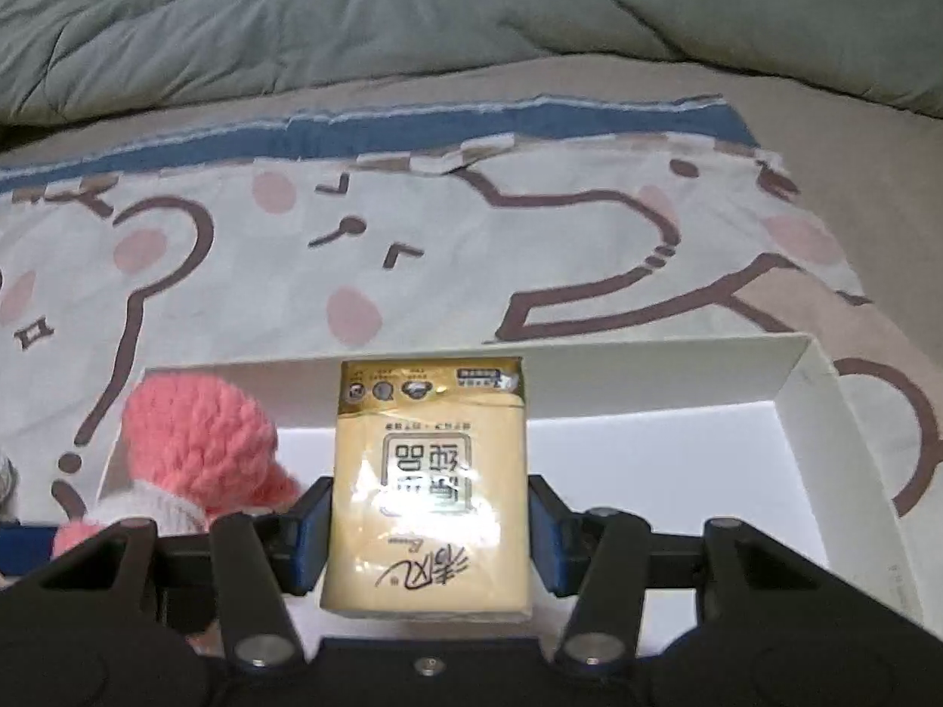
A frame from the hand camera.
If the robot turned its wrist camera as little as possible so that the white shallow box @ (680,433) just slipped out of view, would it turn left or right? Return JSON.

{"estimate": "left"}

If the robot turned its wrist camera as little as possible so that the white shallow box @ (680,433) just slipped out of view, would it turn right or left? Return JSON.

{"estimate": "left"}

